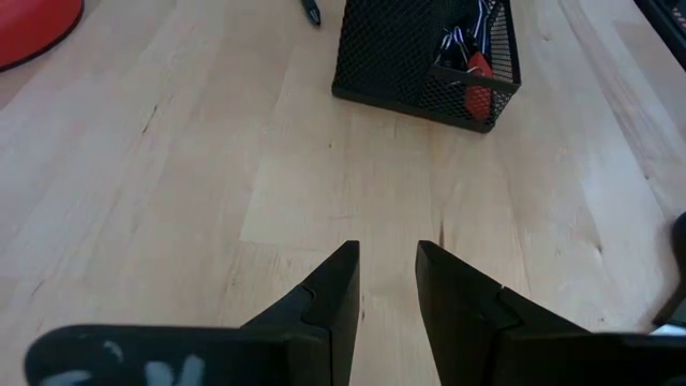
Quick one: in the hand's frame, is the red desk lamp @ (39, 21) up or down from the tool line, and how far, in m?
Up: 0.083 meters.
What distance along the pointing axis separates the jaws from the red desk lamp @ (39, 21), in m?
0.131 meters.
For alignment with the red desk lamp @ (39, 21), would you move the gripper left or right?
Left.
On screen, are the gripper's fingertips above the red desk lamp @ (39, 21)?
No.
